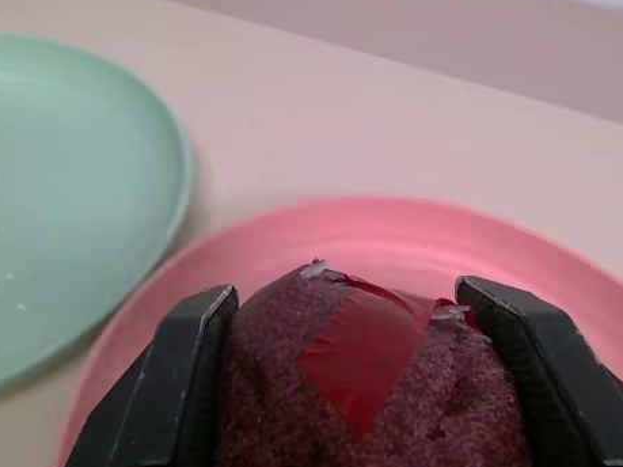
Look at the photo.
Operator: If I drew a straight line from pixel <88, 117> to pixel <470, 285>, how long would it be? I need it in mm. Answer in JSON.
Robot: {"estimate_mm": 219}
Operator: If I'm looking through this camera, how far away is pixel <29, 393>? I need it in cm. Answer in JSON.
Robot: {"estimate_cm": 15.7}
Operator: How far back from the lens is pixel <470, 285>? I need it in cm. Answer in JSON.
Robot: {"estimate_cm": 9.1}
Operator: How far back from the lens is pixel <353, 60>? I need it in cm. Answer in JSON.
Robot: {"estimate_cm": 35.7}
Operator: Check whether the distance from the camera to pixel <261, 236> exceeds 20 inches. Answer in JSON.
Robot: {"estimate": false}
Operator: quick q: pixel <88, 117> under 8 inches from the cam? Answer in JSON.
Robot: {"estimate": false}
